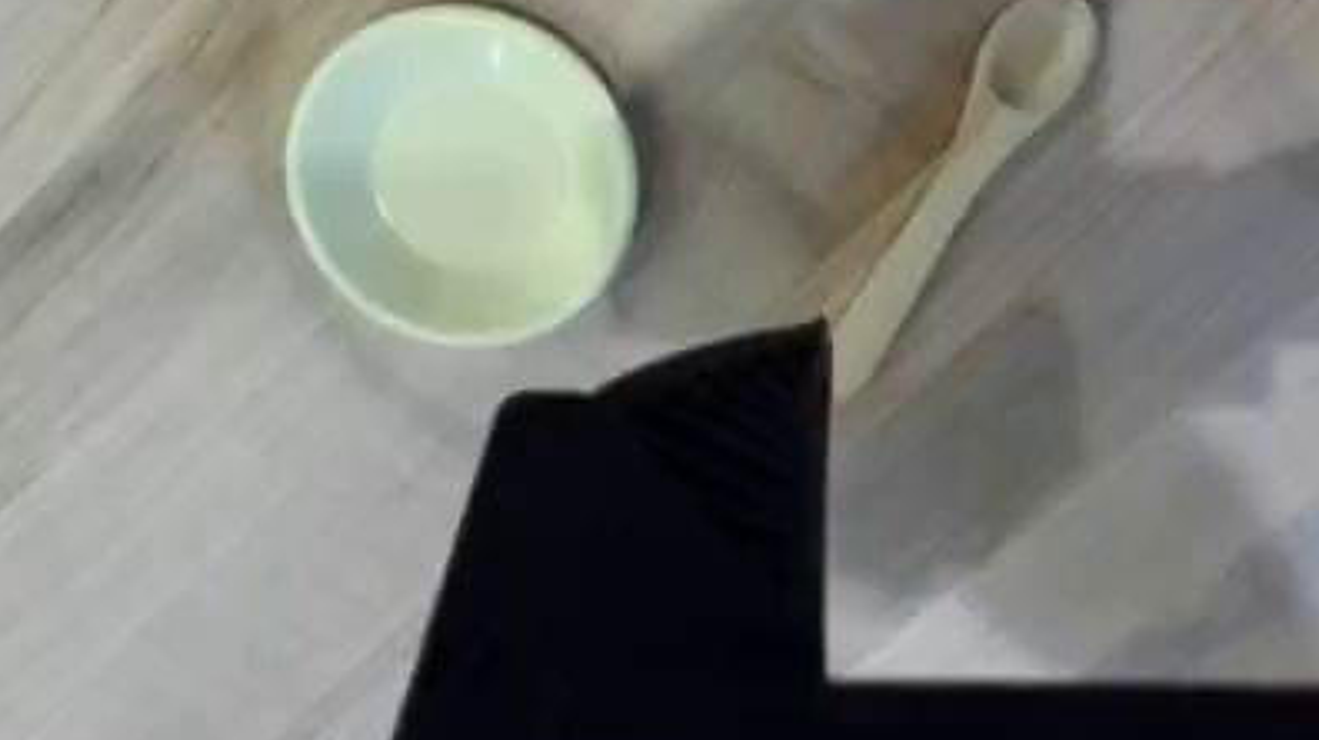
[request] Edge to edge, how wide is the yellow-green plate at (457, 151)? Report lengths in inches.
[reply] 3.1 in
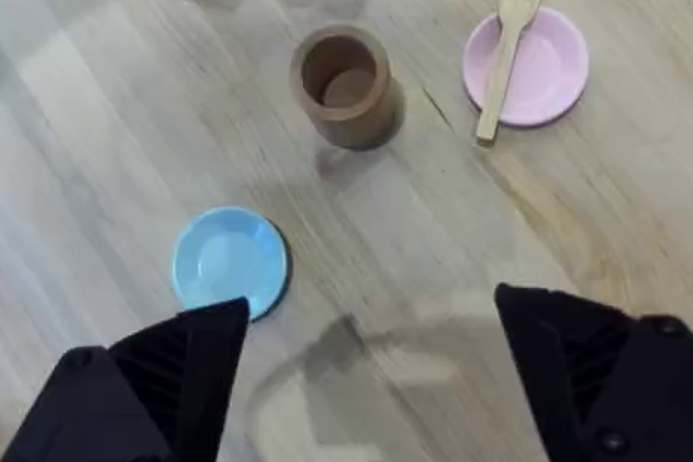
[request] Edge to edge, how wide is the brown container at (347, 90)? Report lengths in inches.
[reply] 2.1 in
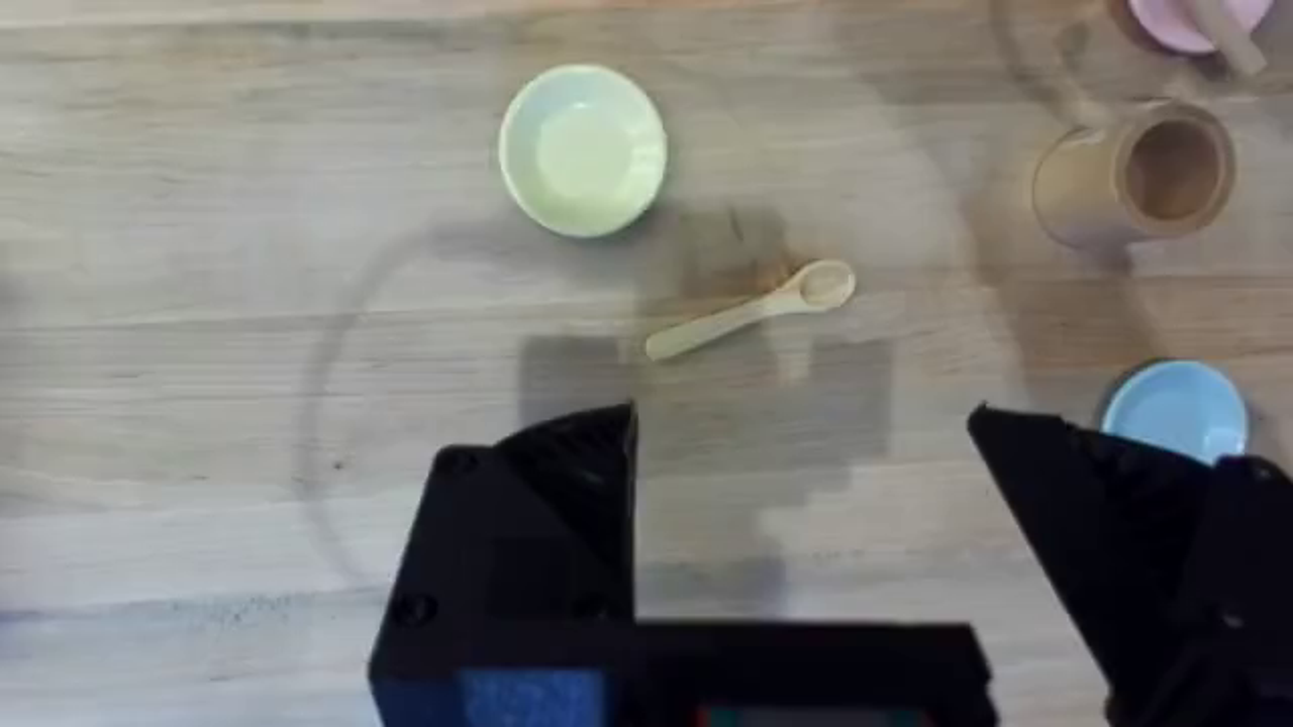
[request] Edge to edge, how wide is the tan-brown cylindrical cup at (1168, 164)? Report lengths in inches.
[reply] 2.1 in
